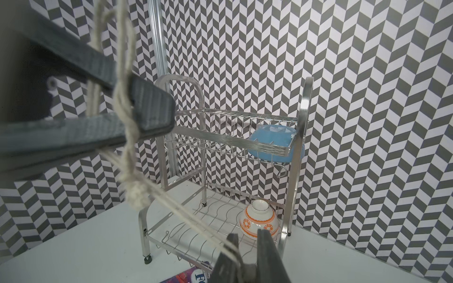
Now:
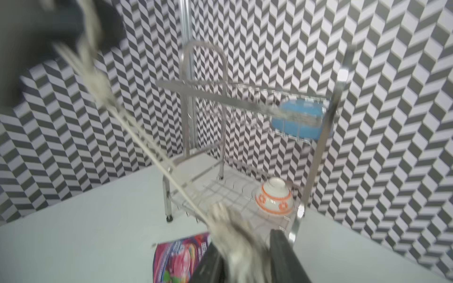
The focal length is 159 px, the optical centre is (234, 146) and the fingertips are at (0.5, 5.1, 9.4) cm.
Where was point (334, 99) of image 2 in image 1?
[300, 124]
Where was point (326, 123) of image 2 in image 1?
[296, 147]
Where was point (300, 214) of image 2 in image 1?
[283, 237]
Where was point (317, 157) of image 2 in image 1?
[293, 177]
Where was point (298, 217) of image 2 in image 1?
[282, 238]
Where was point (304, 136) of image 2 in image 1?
[278, 161]
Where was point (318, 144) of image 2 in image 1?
[292, 166]
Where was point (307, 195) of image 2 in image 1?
[289, 214]
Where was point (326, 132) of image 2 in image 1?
[298, 154]
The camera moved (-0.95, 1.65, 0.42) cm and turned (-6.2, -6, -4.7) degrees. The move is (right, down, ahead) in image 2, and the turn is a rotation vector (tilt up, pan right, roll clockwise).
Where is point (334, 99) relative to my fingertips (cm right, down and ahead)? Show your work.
In image 1: (300, 124)
Lens distortion: small, but non-square pixels can throw off triangulation
Estimated depth ≈ 21.6 cm
Right of the camera ≈ 13.6 cm
Down from the camera ≈ -6.0 cm
From the fingertips = (right, down, depth) - fingertips = (13.6, -6.0, 21.6) - (0.5, 5.1, 9.4) = (13.1, -11.1, 12.2) cm
Between the fingers? no
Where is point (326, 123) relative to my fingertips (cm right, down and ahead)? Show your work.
In image 1: (296, 147)
Lens distortion: small, but non-square pixels can throw off triangulation
Estimated depth ≈ 23.0 cm
Right of the camera ≈ 13.2 cm
Down from the camera ≈ -3.1 cm
From the fingertips = (right, down, depth) - fingertips = (13.2, -3.1, 23.0) - (0.5, 5.1, 9.4) = (12.7, -8.2, 13.6) cm
Between the fingers? no
